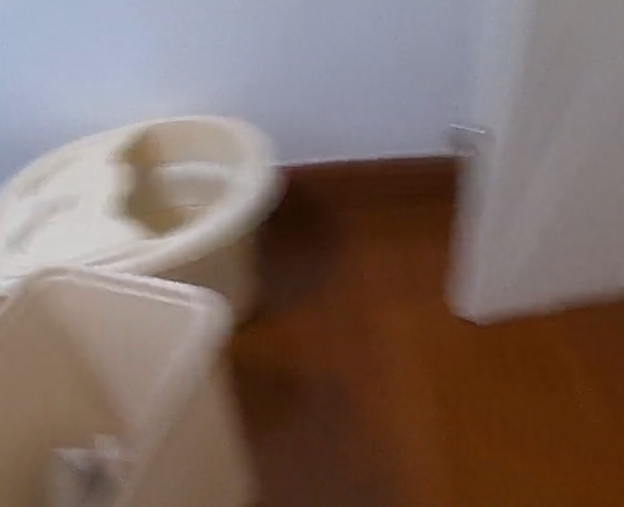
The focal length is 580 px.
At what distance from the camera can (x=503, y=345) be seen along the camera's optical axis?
2.093ft

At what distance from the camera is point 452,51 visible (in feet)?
2.35

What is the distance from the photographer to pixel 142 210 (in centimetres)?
74.4

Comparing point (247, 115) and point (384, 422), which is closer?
point (384, 422)

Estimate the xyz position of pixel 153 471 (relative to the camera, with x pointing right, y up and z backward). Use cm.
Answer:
(-10.5, -13.6, -34.2)

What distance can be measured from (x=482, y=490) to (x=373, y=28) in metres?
0.56

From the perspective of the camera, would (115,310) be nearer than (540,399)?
Yes

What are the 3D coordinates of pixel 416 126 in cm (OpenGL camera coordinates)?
(14.2, 18.3, -79.4)

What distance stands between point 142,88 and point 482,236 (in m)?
0.47

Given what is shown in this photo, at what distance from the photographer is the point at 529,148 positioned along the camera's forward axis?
51.8 centimetres

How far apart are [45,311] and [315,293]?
1.159 feet

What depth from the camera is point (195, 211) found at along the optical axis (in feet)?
2.46

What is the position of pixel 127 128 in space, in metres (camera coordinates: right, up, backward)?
(-0.240, 0.173, -0.723)

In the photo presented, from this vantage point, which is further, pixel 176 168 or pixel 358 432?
pixel 176 168

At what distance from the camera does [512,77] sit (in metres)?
0.46

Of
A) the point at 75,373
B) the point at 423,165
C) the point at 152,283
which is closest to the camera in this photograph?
the point at 152,283

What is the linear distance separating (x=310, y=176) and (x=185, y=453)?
513 millimetres

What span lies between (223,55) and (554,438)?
597 millimetres

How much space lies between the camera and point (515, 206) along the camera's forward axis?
566mm

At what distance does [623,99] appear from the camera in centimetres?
49.0

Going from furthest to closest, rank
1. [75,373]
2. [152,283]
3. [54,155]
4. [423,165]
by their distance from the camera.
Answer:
[423,165], [54,155], [75,373], [152,283]

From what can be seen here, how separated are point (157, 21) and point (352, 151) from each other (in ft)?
1.08

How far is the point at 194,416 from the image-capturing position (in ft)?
1.27
